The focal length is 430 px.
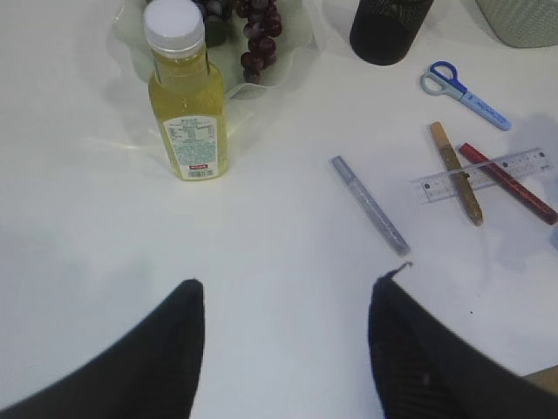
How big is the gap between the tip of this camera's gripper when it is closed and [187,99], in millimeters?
249

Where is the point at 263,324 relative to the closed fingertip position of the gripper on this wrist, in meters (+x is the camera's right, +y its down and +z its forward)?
(-0.018, 0.091, 0.290)

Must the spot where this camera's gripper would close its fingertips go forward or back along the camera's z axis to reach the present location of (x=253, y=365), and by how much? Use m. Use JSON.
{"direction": "forward", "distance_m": 0.276}

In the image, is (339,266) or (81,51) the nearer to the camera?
(339,266)

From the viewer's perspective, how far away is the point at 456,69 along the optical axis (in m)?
0.55

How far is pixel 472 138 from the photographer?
516 mm

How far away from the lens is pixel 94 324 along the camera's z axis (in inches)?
15.63

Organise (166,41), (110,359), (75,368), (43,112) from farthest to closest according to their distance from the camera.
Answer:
(43,112)
(75,368)
(166,41)
(110,359)

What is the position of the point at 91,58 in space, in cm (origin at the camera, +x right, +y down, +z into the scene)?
(-22.0, -16.1, 50.6)

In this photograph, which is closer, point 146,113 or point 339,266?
point 339,266

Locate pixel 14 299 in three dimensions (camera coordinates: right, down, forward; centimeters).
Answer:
(-24.4, 9.6, 39.9)

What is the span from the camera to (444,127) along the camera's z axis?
0.52 m

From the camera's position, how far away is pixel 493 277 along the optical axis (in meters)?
0.45

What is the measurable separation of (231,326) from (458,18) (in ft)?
1.63

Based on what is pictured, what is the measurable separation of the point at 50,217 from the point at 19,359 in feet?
0.43

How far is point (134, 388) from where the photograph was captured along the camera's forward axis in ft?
0.23

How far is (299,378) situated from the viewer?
15.59 inches

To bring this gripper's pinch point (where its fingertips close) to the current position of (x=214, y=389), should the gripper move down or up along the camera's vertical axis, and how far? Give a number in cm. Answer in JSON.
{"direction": "down", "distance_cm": 14.2}

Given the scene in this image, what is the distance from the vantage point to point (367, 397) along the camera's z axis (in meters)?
0.40

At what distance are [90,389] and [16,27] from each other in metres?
0.57

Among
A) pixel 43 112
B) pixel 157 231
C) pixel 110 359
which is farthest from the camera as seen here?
pixel 43 112

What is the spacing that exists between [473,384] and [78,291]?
0.41m

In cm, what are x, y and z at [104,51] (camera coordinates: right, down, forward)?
(-20.7, -16.9, 51.1)

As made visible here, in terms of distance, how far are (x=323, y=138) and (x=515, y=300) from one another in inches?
10.40

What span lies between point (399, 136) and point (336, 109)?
8.1cm

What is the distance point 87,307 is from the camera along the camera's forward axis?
0.40 metres

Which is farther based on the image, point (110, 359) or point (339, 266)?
point (339, 266)
